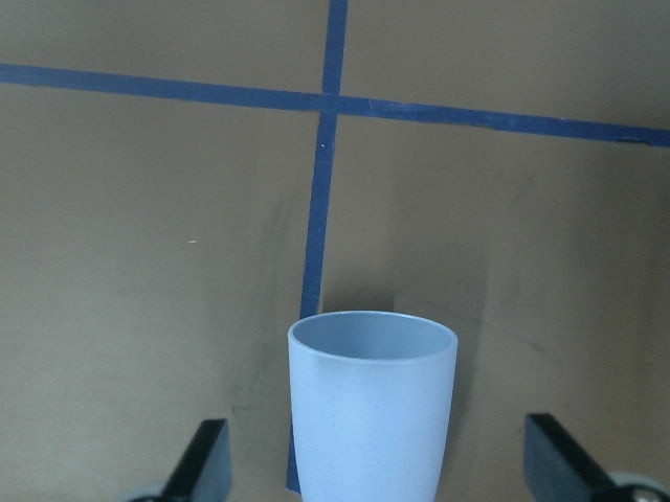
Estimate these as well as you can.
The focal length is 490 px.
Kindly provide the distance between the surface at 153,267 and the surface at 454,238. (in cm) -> Roughly 16.4cm.
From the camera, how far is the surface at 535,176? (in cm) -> Roughly 26.9cm.
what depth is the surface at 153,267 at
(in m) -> Roughly 0.261m.
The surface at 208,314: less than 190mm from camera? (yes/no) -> No.
